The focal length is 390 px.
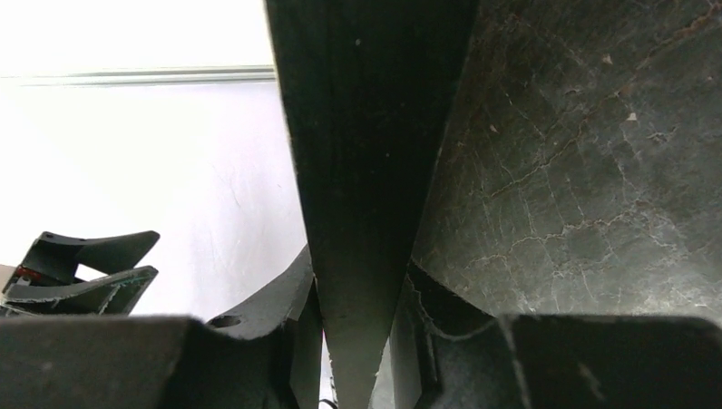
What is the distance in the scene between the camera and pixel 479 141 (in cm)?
22.6

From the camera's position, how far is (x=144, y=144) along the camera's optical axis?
0.85 metres

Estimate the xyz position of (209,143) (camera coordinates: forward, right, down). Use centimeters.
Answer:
(88.9, -34.5, -13.8)

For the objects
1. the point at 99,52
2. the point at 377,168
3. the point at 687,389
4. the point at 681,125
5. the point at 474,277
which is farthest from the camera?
the point at 99,52

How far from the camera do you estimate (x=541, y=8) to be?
0.557 ft

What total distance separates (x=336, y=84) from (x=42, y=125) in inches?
39.91

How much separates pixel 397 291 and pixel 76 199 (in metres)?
0.91

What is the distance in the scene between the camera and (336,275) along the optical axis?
0.09 metres

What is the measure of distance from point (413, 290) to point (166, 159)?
0.89 meters

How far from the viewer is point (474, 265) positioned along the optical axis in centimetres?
24.6

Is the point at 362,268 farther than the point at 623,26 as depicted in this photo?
No

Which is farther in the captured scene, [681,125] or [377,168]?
[681,125]

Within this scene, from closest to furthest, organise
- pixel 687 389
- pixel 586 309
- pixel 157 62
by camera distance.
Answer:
pixel 687 389 → pixel 586 309 → pixel 157 62

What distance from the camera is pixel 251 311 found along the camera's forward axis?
0.262ft

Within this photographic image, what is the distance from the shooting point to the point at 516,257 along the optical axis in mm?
207

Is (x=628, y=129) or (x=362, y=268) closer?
(x=362, y=268)

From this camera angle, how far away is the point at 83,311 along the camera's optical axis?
15.77 inches

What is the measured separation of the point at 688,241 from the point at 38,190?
39.01 inches

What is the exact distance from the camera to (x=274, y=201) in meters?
0.89

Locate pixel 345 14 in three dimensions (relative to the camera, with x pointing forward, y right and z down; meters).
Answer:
(0.044, -0.002, -0.021)

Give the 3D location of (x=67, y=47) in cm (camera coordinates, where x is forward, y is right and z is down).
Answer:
(78.2, -59.1, -31.6)

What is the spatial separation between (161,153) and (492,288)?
0.83 meters

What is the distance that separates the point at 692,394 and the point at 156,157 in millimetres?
955
